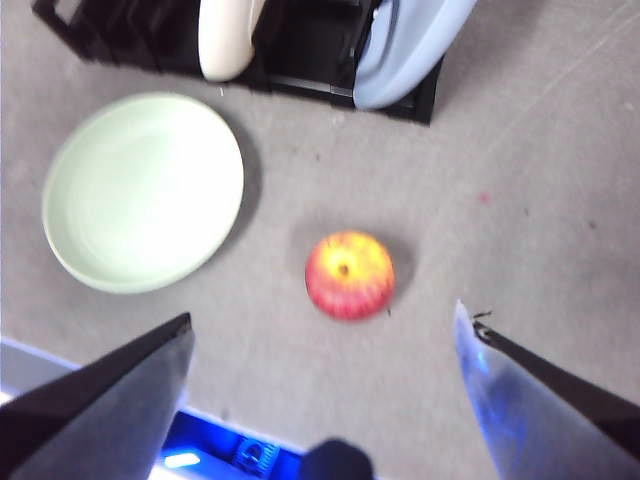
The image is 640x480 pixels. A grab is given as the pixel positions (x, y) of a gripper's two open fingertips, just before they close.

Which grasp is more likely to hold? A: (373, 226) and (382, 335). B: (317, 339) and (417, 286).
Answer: A

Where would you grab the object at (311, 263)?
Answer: [[301, 305], [400, 255]]

